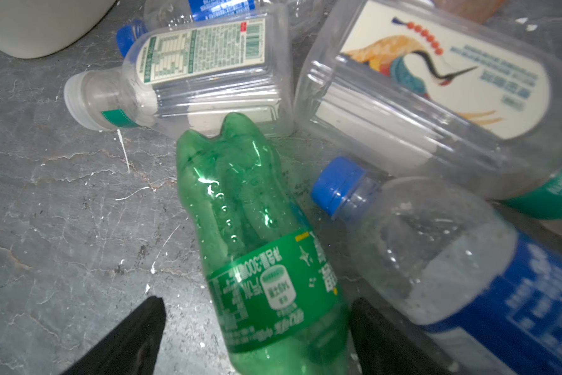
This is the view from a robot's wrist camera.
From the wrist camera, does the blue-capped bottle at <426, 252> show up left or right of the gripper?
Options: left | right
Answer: right
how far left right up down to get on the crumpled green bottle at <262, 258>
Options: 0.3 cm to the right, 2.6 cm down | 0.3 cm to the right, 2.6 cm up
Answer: 0.3 cm to the right, 2.6 cm up
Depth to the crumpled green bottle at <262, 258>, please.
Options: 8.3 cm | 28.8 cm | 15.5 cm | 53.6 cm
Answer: 8.3 cm
